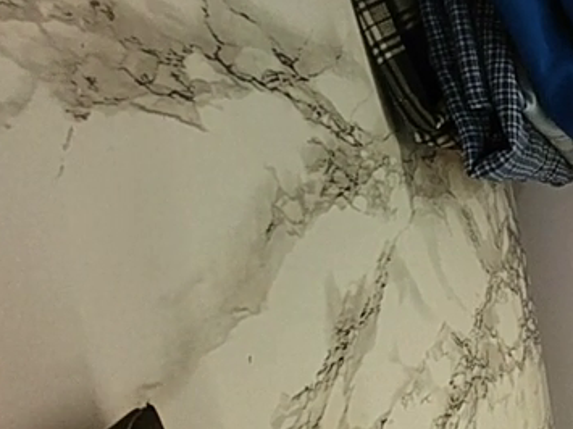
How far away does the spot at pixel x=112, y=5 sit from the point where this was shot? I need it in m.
Around 0.134 meters

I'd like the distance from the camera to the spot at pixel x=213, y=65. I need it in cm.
Around 16.8 centimeters

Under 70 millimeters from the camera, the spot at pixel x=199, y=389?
No

